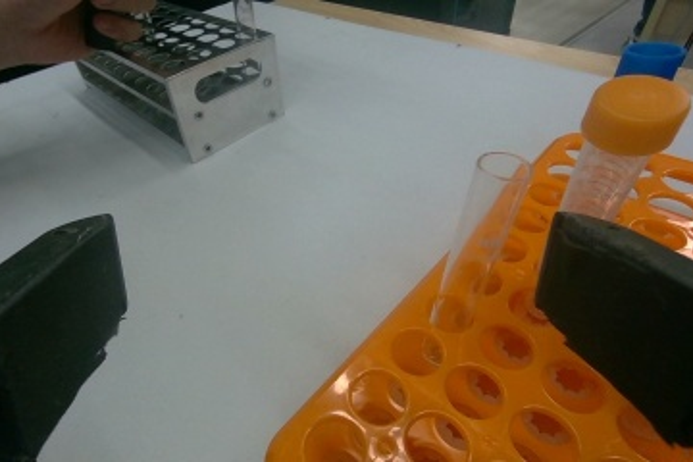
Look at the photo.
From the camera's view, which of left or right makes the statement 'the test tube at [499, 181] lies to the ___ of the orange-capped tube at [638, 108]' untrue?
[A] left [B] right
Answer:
B
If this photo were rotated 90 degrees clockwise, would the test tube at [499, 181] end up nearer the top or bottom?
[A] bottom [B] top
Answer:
A
